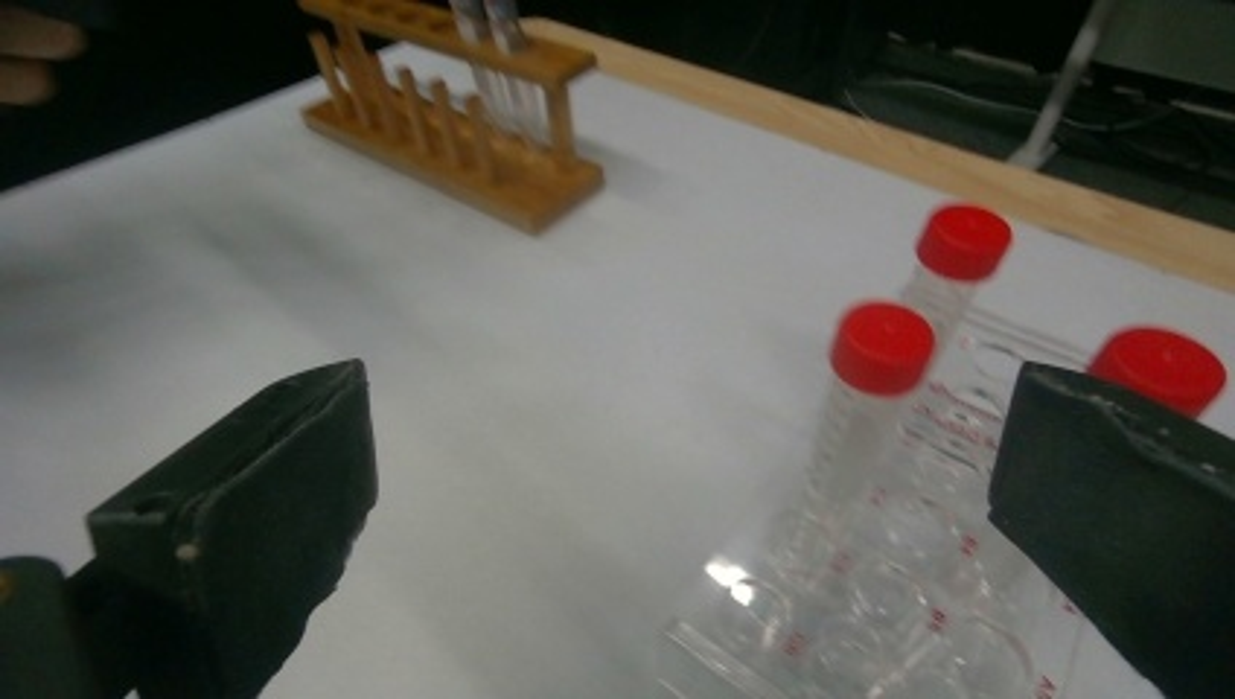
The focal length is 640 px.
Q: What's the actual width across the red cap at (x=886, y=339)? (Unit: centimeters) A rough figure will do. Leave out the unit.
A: 2
